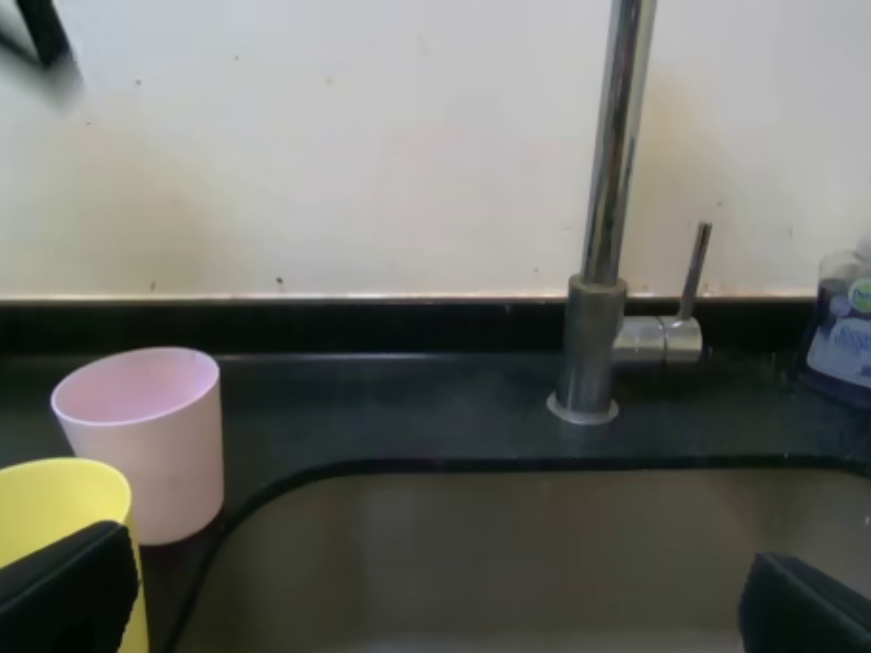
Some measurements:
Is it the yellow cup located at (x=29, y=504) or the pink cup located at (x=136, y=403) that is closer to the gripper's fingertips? the yellow cup
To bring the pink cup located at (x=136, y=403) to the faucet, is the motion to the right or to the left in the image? right
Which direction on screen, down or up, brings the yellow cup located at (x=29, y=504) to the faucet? up
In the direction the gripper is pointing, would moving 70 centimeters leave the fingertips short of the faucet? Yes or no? no
